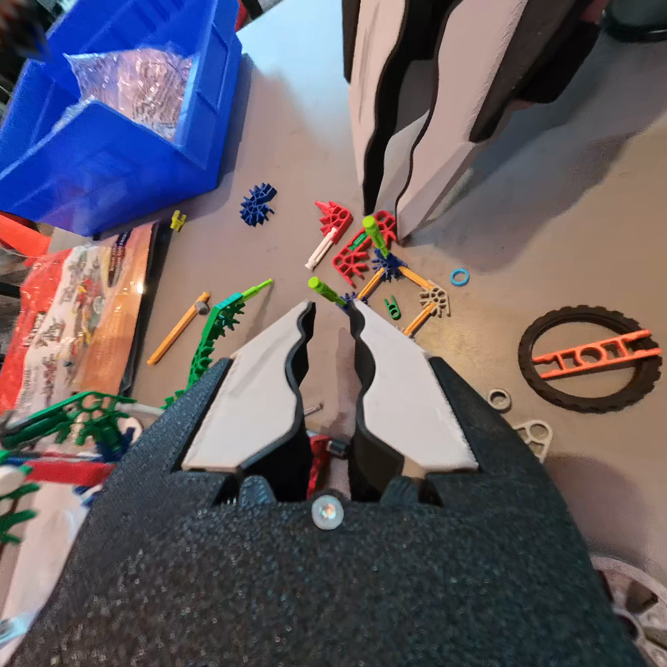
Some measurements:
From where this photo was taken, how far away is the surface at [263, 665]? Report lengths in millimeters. Roughly 36 mm from the viewpoint.
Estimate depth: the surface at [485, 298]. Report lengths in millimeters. Looks like 145 mm.
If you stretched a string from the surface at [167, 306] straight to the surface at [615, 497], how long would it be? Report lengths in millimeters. roughly 328 mm
